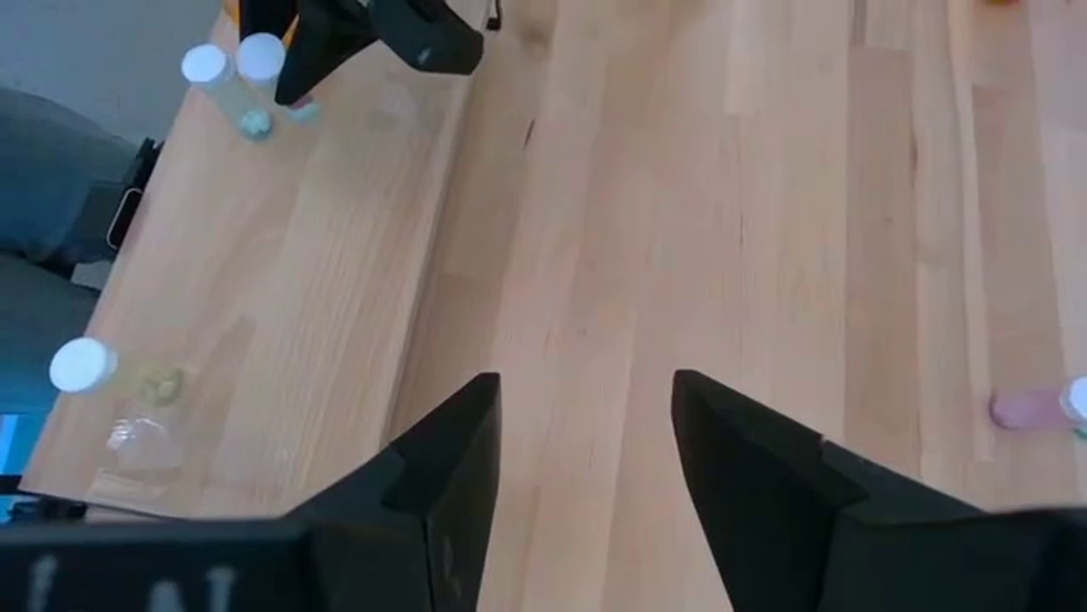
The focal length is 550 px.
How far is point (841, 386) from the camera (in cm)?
36.1
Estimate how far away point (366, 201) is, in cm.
35.9
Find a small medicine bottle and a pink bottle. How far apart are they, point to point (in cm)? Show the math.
Small medicine bottle: pixel (104, 373), depth ≈ 26.8 cm
Pink bottle: pixel (1043, 408), depth ≈ 31.3 cm
Gap across the image ≈ 50.7 cm
Depth gap = 31.3 - 26.8 = 4.5 cm
Straight-line distance = √(gap across the image² + depth gap²) = √(50.7² + 4.5²) = 50.9 cm
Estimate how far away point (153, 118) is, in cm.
132.3
